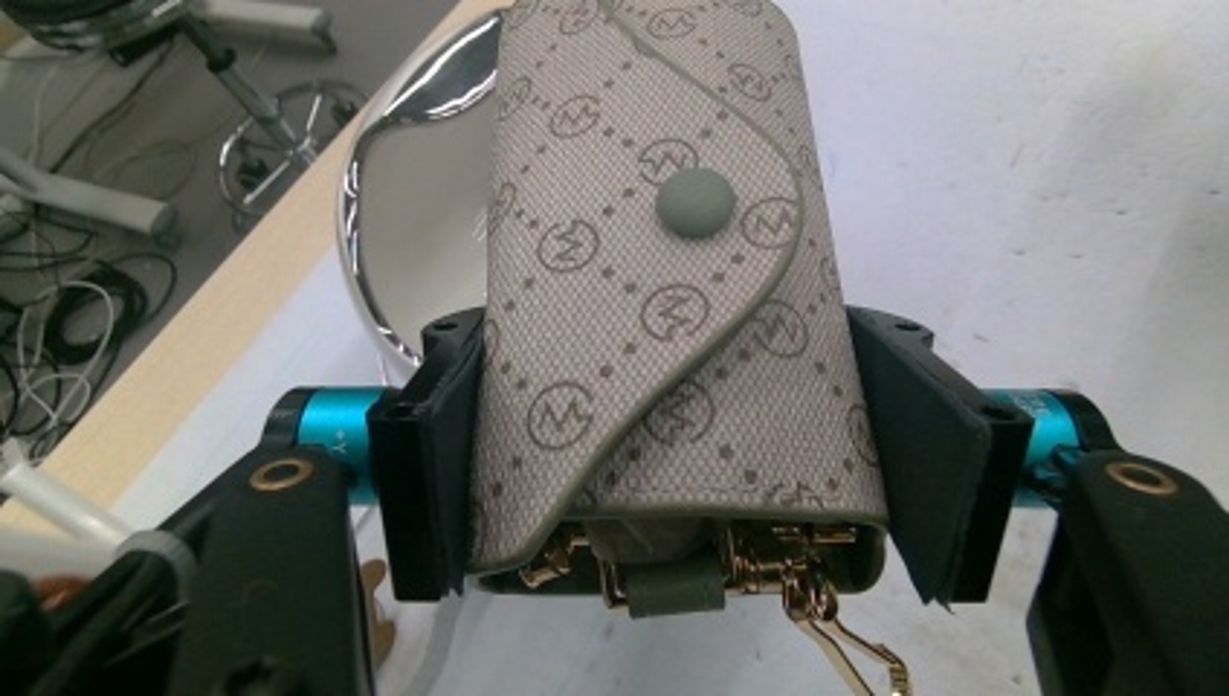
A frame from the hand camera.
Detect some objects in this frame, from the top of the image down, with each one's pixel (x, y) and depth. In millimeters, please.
1. black cable: [111, 117], 1521 mm
2. office chair: [282, 134], 1106 mm
3. round chrome mirror: [415, 187], 184 mm
4. black cable: [56, 256], 1339 mm
5. black cable: [128, 300], 1238 mm
6. black cable: [47, 439], 1130 mm

